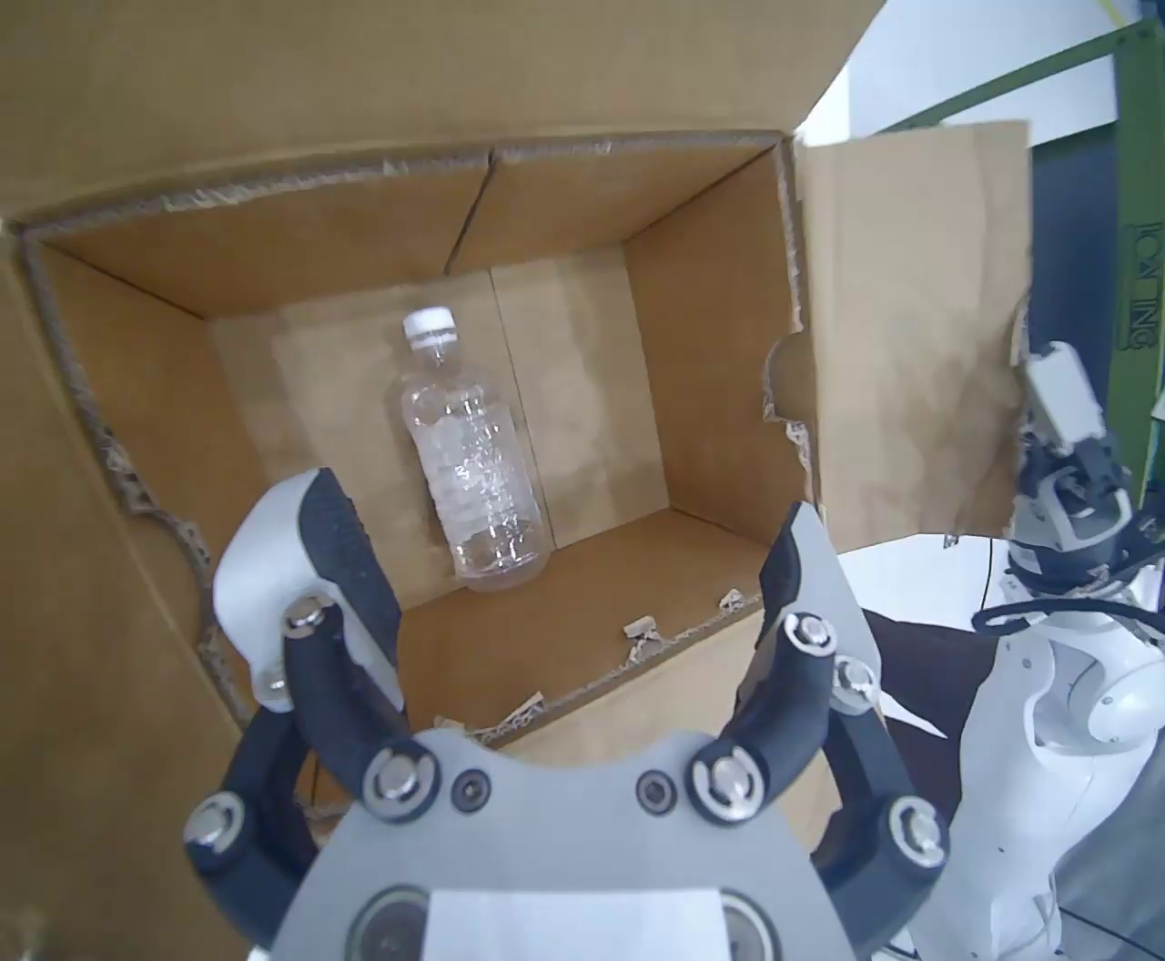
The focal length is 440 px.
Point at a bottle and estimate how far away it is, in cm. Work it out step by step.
Pixel: (459, 421)
Endpoints: (421, 309), (514, 585)
Span in pixels = sqrt((514 - 421)^2 + (585 - 309)^2) = 291 px
Physical span ≈ 19.3 cm
Distance = focal length * physical span / span in pixels = 440 * 19.3 / 291 = 29.2 cm
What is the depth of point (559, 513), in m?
0.36
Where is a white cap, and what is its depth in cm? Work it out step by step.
Pixel: (430, 325)
Endpoints: (404, 328), (454, 321)
Span in pixels = sqrt((454 - 404)^2 + (328 - 321)^2) = 50 px
Physical span ≈ 2.9 cm
Distance = focal length * physical span / span in pixels = 440 * 2.9 / 50 = 25.5 cm
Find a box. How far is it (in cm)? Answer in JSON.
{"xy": [717, 328], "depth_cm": 28.3}
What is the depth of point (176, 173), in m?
0.12
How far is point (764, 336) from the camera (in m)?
0.26
